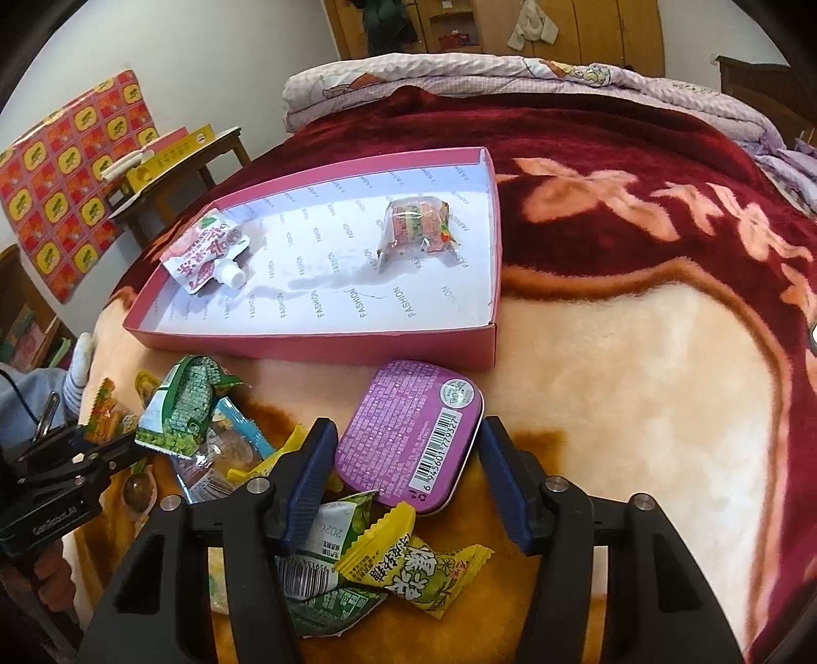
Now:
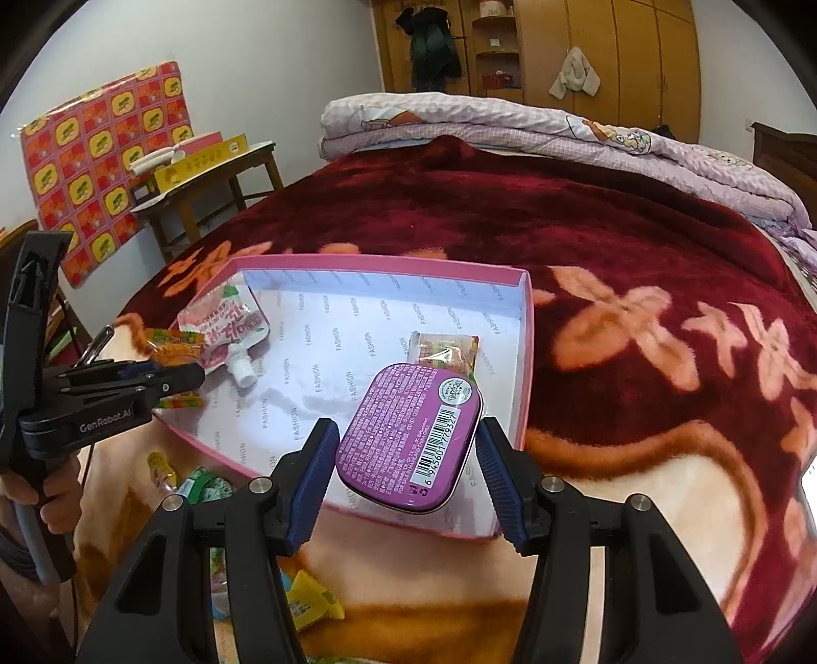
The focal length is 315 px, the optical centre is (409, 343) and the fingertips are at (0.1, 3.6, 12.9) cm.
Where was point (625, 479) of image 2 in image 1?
[621, 298]
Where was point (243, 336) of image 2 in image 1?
[227, 251]
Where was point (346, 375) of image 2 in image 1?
[328, 256]
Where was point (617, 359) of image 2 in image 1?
[588, 214]
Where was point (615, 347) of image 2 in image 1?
[584, 205]
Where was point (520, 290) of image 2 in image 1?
[483, 167]
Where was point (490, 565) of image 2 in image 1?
[495, 390]
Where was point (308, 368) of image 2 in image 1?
[292, 261]
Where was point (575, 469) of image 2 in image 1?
[566, 293]
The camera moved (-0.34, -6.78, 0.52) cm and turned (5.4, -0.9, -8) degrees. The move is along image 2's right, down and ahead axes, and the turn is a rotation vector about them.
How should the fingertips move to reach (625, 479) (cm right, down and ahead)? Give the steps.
In image 1: (621, 298)
Lens distortion: too large to triangulate
Depth ≈ 13.2 cm
Right of the camera ≈ 11.9 cm
Down from the camera ≈ 7.5 cm
From the fingertips = (right, down, depth) - fingertips = (11.9, 7.5, 13.2) - (0.1, 3.6, 12.9) = (11.8, 3.9, 0.3) cm
Between the fingers? no
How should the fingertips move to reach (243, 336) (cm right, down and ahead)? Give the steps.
In image 1: (227, 251)
Lens distortion: too large to triangulate
Depth ≈ 22.2 cm
Right of the camera ≈ -13.0 cm
Down from the camera ≈ -0.5 cm
From the fingertips = (right, down, depth) - fingertips = (-13.0, -0.5, 22.2) - (0.1, 3.6, 12.9) = (-13.1, -4.1, 9.3) cm
Between the fingers? no
